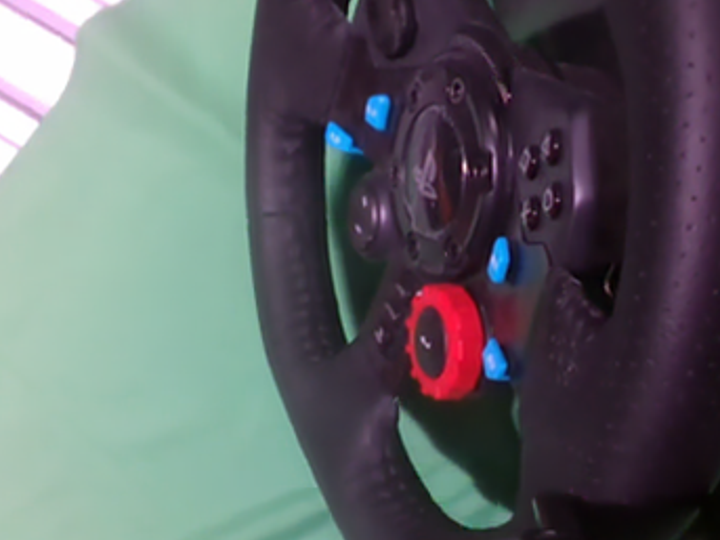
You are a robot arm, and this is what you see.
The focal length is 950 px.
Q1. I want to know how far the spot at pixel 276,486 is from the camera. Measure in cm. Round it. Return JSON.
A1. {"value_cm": 48}

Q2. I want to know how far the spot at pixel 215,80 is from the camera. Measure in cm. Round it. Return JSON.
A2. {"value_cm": 50}

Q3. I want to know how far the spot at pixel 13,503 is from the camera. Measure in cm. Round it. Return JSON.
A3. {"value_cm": 53}

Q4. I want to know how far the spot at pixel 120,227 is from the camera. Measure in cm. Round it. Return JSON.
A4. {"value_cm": 52}

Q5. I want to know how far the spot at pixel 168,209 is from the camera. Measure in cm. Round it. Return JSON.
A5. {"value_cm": 51}

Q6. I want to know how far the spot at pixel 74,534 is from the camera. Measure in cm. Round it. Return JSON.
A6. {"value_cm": 52}

